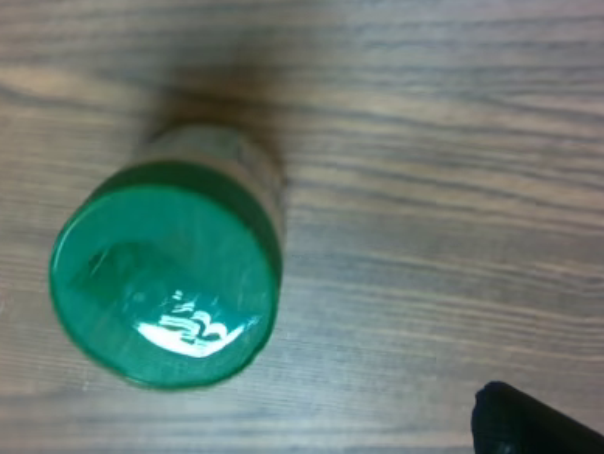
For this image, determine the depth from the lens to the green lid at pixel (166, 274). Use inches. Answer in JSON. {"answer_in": 5.2}
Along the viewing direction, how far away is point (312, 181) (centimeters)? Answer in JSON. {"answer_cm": 21.1}
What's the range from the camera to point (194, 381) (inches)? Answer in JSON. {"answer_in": 5.7}
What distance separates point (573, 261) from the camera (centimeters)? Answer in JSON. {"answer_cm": 22.7}
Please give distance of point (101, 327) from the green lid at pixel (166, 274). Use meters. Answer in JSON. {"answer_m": 0.026}
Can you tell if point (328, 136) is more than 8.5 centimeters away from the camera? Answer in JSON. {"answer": true}
